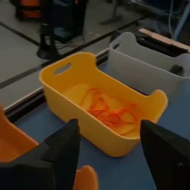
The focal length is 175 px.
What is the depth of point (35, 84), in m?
1.640
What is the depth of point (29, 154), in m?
0.063
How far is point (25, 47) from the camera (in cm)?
210.4
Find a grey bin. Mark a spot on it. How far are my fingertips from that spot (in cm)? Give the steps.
Where the fingertips would meet: pixel (111, 128), depth ≈ 11.0 cm
Grey bin: pixel (151, 66), depth ≈ 37.3 cm
Ahead = object depth - fingertip depth = 37.3 - 11.0 = 26.3 cm
Right of the fingertips ≈ 10.9 cm
Down from the fingertips ≈ -8.7 cm
Distance = sqrt(ahead^2 + right^2 + down^2) = sqrt(26.3^2 + 10.9^2 + (-8.7)^2) = 29.8 cm
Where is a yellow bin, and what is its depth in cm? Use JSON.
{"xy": [102, 113], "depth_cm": 34.2}
